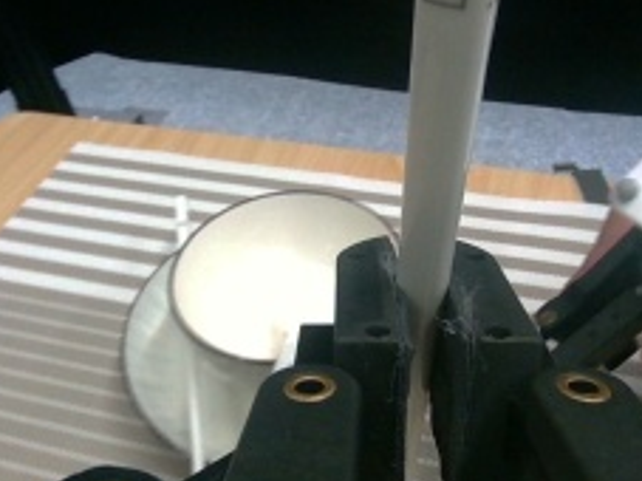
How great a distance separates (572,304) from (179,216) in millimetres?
249

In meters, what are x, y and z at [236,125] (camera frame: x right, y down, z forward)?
(-0.208, -0.283, 1.562)

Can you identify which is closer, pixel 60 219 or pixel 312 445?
pixel 312 445

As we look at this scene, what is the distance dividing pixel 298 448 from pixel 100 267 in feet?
1.262

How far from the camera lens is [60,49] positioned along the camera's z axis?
1469mm

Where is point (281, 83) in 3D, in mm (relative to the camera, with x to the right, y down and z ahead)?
(-103, -419, 1681)

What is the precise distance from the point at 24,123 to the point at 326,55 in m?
0.913

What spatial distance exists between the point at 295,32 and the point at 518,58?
1.562 feet

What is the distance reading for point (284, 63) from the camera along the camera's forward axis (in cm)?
142.3

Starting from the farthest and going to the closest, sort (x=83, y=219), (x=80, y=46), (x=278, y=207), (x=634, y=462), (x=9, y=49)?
(x=80, y=46), (x=9, y=49), (x=83, y=219), (x=278, y=207), (x=634, y=462)

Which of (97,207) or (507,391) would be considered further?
(97,207)

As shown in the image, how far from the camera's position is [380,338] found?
79 mm

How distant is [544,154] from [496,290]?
1411 millimetres

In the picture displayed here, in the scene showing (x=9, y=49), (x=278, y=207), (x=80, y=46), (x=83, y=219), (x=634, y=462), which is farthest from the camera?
(x=80, y=46)

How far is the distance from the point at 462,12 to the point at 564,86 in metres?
1.299

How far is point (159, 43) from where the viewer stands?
148.4cm

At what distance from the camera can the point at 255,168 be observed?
484 millimetres

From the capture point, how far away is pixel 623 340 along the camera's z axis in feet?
0.730

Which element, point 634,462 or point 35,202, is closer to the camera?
point 634,462

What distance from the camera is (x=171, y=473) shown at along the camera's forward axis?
1.011 ft

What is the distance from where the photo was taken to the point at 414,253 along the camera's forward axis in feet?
0.279

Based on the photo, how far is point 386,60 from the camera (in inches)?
52.66

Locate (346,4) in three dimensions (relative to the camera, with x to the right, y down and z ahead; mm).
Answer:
(54, -478, 1270)
